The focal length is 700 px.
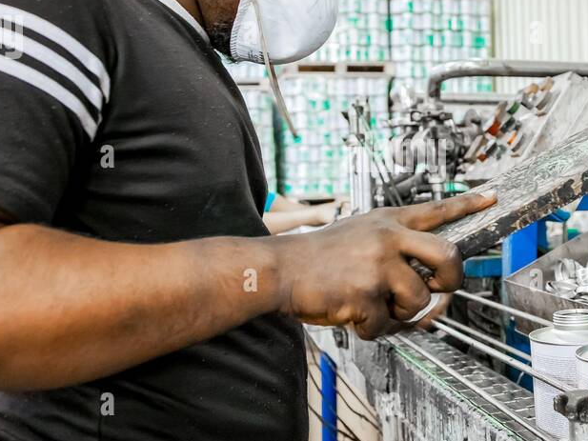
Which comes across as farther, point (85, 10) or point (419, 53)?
point (419, 53)

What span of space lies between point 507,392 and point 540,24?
4466 mm

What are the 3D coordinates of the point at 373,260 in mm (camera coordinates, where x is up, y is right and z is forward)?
(-46, 93, 811)

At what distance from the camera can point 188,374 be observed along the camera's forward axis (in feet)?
3.17

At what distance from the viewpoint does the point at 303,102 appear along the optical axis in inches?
232

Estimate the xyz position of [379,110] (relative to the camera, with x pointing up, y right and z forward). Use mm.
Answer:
(1015, 793, 6369)

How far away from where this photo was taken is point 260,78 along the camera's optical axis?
617 centimetres

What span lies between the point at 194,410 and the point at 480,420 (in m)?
0.45

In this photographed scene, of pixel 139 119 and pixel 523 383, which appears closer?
pixel 139 119

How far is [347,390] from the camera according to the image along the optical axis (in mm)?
3334

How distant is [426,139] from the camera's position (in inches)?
91.6

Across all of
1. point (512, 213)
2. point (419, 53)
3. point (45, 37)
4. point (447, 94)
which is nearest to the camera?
point (45, 37)

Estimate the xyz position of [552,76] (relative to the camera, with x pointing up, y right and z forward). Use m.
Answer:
(0.50, 0.89, 2.32)

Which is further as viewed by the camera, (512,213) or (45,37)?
(512,213)

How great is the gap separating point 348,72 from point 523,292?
4566 millimetres

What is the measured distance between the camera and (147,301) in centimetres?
74

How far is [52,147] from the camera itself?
76cm

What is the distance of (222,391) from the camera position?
990 mm

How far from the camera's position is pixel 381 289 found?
81cm

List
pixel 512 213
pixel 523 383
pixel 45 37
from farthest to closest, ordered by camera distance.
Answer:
pixel 523 383 > pixel 512 213 > pixel 45 37

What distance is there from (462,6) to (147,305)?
5678 millimetres

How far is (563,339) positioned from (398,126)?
5.32ft

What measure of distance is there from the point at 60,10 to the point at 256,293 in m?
0.38
